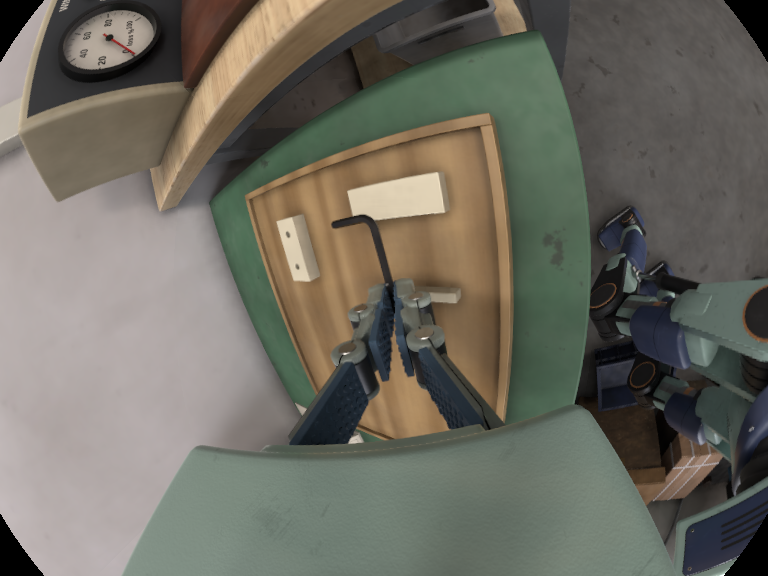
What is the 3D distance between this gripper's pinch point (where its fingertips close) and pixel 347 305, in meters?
0.122

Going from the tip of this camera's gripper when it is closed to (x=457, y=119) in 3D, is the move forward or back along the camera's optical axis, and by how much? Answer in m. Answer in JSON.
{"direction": "back", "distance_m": 0.026}

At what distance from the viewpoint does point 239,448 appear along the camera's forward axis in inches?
17.25

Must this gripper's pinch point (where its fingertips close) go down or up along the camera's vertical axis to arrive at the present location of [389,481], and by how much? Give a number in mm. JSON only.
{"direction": "down", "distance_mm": 18}

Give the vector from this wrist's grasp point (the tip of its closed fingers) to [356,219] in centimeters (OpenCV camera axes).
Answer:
(-2.4, -5.6, -0.5)

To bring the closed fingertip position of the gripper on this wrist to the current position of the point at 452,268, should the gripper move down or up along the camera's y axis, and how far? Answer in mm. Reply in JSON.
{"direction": "up", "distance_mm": 28}

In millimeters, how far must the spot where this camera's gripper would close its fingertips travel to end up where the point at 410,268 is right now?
60

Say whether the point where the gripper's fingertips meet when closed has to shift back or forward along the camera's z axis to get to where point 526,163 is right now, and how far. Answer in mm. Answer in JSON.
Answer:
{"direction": "back", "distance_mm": 22}

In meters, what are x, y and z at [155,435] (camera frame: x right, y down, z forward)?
(-0.407, 0.262, 0.302)

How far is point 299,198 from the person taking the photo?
25.7 centimetres

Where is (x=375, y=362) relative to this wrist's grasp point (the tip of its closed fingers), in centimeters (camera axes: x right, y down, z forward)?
(-1.0, 2.1, -5.0)

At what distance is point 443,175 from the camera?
0.556 ft

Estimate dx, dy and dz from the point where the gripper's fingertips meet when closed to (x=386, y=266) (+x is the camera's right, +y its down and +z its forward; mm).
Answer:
(-5, -27, 0)

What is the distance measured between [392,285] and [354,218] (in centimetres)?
5.0

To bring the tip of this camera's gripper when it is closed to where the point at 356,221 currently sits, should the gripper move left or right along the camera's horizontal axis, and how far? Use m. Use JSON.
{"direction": "left", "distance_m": 0.024}

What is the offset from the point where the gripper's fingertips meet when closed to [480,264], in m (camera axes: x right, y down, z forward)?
(0.063, -0.030, 0.015)

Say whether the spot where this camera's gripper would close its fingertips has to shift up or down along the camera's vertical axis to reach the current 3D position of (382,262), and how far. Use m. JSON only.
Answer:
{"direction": "up", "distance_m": 0.029}

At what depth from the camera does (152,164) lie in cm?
23.8
